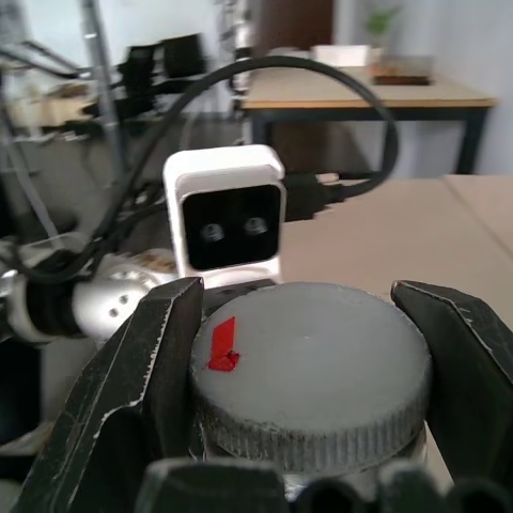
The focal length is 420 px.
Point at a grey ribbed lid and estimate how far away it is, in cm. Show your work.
Position in the image: (326, 389)
Endpoints: (192, 374), (430, 382)
Size in the image = √((430 − 192)² + (382 − 374)²) = 238 px
Physical size ≈ 4.3 cm
Depth = focal length × physical size / size in the image = 420 × 4.3 / 238 = 7.6 cm
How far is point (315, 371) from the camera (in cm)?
7.7
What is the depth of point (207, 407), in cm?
7.2
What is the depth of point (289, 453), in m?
0.067
